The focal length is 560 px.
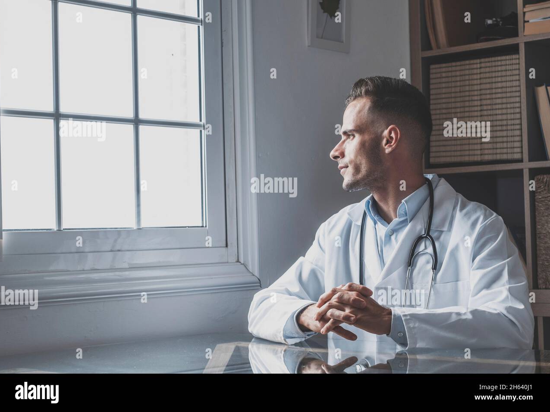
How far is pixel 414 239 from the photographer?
1555 millimetres

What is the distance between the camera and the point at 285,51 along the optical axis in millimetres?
1890

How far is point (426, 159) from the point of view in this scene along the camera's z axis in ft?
7.10

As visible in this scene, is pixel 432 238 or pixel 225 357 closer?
pixel 225 357

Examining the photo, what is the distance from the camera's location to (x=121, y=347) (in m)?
1.44

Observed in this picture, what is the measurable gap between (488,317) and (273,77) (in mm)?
1014

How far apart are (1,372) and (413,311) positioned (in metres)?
0.91

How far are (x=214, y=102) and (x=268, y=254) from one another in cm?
52

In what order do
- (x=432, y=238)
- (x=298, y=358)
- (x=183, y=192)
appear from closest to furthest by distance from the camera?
(x=298, y=358)
(x=432, y=238)
(x=183, y=192)

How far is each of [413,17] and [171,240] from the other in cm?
130

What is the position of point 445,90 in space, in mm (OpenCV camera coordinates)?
(647, -438, 2132)

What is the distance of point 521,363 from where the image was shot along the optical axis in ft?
3.50

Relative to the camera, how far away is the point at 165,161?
1757 millimetres

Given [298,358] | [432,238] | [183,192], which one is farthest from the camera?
[183,192]

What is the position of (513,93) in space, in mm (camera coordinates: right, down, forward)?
(843, -398, 1989)

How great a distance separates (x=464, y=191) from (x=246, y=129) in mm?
969

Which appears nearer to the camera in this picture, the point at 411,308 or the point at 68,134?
the point at 411,308

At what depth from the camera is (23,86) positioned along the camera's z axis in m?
1.52

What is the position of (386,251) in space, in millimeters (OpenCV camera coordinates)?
(323, 133, 1631)

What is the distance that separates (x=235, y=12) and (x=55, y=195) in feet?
2.67

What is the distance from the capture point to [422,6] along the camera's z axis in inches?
86.6

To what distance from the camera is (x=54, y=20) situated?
157cm

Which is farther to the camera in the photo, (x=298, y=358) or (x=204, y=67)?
(x=204, y=67)
